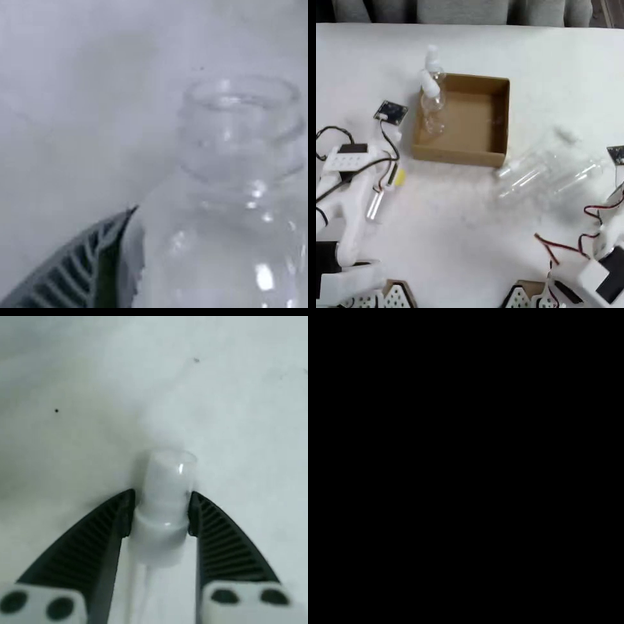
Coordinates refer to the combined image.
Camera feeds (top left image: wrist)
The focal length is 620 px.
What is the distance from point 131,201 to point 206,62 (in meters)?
0.039

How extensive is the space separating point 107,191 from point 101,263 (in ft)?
0.072

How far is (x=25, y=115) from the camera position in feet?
0.504

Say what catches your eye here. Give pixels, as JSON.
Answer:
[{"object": "clear bottle", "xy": [236, 285]}]

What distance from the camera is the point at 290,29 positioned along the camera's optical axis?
0.138m

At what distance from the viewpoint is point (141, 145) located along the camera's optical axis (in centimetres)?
15.0

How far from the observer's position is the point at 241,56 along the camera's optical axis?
141mm

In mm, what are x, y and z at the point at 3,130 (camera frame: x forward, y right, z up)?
(155, -37, 6)

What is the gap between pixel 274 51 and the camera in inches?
5.50

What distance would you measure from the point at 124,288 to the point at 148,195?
0.025 meters

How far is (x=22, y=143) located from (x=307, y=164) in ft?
0.228

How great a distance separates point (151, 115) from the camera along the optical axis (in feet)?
0.485

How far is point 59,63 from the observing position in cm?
14.9

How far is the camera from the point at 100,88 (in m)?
0.149

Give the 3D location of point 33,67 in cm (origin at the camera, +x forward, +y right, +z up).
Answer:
(15.1, -2.9, 2.1)
